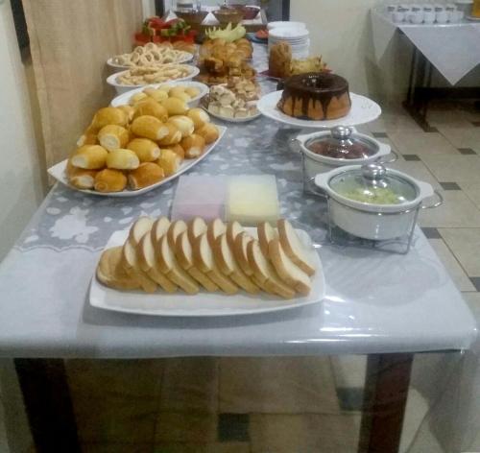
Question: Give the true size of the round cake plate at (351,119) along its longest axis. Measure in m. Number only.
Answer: 0.32

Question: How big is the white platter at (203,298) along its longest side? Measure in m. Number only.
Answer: 0.42

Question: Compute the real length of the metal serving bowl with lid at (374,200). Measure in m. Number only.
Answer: 0.25

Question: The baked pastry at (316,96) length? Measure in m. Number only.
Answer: 0.17

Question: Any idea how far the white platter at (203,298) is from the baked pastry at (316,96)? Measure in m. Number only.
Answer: 0.78

